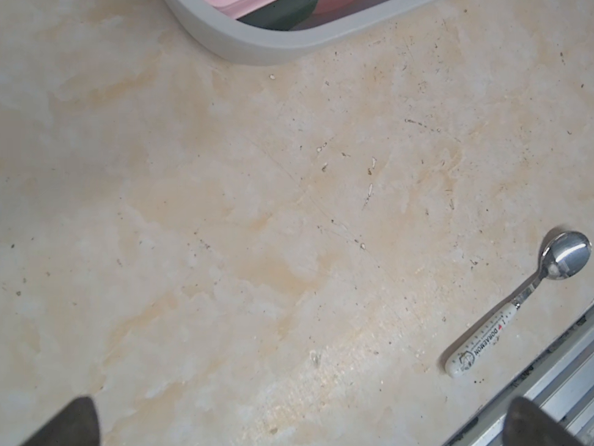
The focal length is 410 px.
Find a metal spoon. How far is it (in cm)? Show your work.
Location: (565, 255)
Edge pixels: (447, 373), (585, 235)
Apparent size = √((585 − 447)² + (373 − 235)²) = 195 px
True size ≈ 17.4 cm
Distance = focal length × true size / apparent size = 410 × 17.4 / 195 = 36.6 cm
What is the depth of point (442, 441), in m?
0.32
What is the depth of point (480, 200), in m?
0.36
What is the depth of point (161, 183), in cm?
28.4
